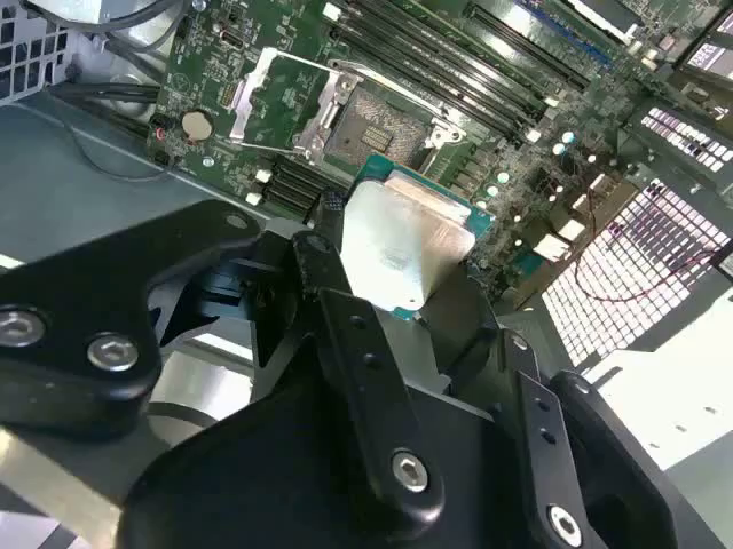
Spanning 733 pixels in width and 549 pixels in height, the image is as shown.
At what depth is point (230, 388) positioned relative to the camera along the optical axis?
417 mm

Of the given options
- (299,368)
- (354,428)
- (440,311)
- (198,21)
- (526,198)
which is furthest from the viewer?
(526,198)

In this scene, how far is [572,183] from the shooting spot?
328 mm

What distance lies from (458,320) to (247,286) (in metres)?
0.064

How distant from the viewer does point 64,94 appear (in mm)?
305

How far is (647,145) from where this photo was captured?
28.8cm

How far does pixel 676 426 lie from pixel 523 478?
0.540 metres

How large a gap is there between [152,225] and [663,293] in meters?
0.264

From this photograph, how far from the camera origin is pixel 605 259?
0.988 feet

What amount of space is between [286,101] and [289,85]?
1.1 cm

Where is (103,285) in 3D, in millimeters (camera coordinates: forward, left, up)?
(69, 40, -2)

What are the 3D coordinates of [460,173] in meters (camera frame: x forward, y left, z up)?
(0.326, -0.069, 0.071)

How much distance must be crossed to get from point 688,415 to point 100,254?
1.913 ft

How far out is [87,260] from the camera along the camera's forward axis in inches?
2.86

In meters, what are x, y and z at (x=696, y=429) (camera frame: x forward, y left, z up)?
(0.490, -0.363, -0.172)

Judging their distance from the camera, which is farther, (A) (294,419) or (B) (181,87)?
(B) (181,87)

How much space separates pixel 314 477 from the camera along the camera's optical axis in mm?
62

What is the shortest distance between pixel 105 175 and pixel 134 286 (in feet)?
0.868

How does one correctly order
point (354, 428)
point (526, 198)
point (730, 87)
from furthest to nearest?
point (526, 198) → point (730, 87) → point (354, 428)

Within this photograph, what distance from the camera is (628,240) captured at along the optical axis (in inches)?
11.44

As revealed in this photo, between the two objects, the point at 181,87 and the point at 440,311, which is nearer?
the point at 440,311

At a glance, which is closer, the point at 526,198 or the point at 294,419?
the point at 294,419

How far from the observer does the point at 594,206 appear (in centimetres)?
32.5
